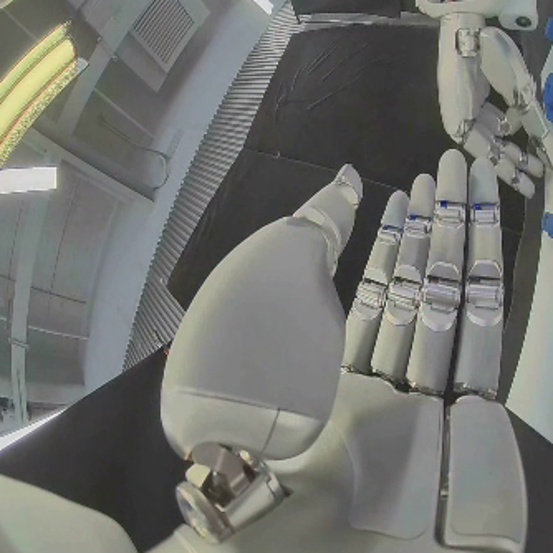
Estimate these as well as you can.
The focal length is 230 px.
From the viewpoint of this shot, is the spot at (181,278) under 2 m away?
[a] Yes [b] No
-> a
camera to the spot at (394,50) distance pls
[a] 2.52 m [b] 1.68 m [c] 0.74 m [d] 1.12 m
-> c
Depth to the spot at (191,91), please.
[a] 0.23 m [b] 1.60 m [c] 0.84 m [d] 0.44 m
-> b
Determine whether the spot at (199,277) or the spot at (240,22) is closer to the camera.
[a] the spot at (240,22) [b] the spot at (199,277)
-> b
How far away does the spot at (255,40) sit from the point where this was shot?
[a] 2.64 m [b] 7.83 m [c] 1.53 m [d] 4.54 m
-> c
